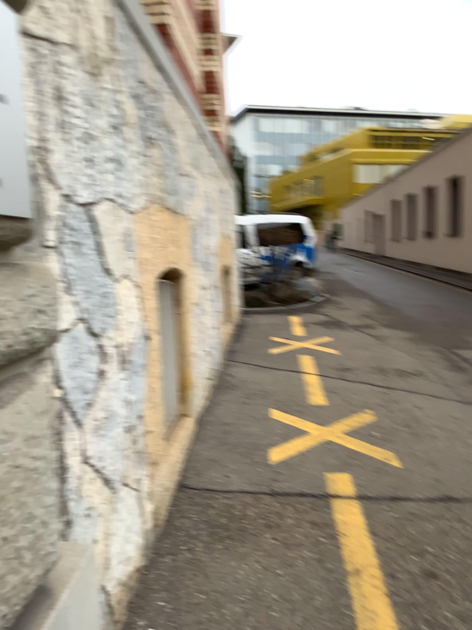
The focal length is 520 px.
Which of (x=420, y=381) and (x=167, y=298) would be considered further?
(x=420, y=381)

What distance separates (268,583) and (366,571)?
426 mm

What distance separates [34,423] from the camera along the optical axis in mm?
1075

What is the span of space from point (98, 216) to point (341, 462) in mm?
2253

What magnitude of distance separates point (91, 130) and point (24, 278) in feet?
2.50

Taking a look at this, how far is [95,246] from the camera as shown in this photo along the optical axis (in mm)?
1718

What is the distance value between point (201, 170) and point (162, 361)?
1825 mm

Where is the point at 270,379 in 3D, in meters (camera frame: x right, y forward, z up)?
(0.34, 4.95, -0.68)

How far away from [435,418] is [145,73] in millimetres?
3120

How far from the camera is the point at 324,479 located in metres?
3.01

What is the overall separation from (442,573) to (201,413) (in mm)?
2163

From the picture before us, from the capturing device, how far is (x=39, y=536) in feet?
3.43

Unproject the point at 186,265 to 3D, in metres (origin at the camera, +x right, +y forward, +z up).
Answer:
(-0.31, 3.35, 0.27)

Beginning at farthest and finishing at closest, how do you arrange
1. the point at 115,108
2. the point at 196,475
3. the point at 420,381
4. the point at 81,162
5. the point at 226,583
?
1. the point at 420,381
2. the point at 196,475
3. the point at 226,583
4. the point at 115,108
5. the point at 81,162

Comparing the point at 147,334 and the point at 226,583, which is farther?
the point at 147,334

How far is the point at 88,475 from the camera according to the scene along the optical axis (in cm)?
160

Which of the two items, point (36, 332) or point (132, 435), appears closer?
point (36, 332)

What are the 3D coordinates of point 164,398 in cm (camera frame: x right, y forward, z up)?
(-39, 289, -50)

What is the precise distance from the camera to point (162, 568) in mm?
2197

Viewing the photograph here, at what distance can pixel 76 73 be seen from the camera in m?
1.55

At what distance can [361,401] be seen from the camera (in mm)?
4324

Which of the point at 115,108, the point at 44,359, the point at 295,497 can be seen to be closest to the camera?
the point at 44,359

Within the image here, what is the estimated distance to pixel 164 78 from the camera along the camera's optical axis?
290 centimetres
